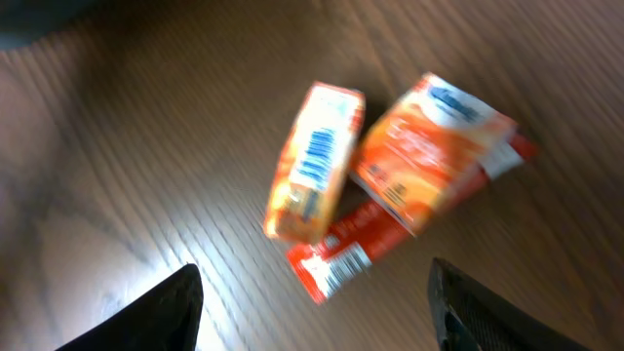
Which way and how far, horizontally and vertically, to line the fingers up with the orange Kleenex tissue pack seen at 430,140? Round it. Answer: 6 centimetres right; 2 centimetres up
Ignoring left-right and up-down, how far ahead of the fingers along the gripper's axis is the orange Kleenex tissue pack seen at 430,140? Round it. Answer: around 8 centimetres
